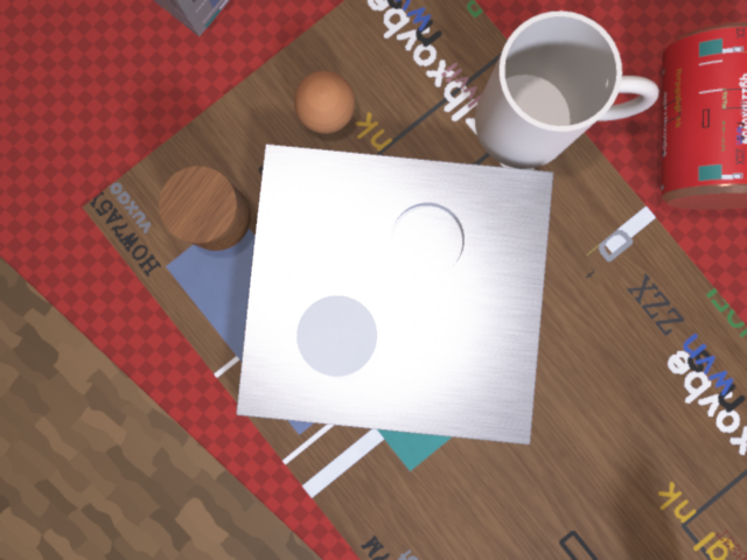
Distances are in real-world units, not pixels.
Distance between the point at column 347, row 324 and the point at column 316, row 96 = 0.16 m
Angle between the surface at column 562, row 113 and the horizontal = 1°
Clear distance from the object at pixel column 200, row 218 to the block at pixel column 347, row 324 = 0.01 m
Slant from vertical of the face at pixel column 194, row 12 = 0°
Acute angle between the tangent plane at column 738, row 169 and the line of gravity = 80°
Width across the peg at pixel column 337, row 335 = 0.05 m
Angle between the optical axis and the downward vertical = 3°
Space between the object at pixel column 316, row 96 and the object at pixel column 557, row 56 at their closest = 0.09 m
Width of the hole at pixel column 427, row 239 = 0.05 m
